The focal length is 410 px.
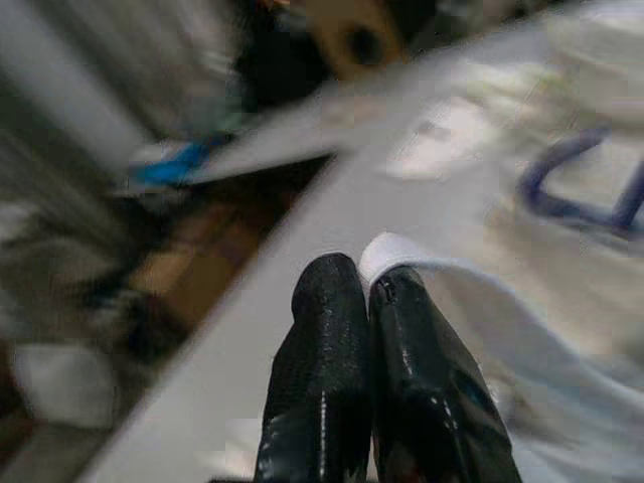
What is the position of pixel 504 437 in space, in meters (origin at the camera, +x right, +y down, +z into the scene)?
(0.026, 0.029, 0.061)

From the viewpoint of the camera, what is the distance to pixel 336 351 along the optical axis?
6.2cm

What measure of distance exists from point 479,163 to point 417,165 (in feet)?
0.374

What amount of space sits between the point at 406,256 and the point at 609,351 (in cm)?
26.9

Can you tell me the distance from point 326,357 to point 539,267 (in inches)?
13.76

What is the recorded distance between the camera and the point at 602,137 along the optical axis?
368 mm

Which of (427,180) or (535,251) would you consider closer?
(535,251)

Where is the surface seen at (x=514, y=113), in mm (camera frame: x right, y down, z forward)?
(271, -190, 593)

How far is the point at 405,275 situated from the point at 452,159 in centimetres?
57.6

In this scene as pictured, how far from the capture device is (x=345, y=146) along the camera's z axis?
0.858 meters

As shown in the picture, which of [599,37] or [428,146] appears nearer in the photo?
[599,37]

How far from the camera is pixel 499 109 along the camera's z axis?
0.632 m

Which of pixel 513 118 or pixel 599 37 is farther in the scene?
pixel 513 118

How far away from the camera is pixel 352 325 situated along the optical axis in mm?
68

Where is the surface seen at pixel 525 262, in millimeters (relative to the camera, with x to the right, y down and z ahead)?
(181, 17, 375)

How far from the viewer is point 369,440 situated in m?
0.065

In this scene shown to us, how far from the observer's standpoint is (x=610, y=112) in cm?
36.1

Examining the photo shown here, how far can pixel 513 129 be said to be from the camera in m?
0.573

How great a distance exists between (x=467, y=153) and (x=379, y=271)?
0.572 metres

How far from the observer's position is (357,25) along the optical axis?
97.7cm

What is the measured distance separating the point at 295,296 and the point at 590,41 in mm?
451
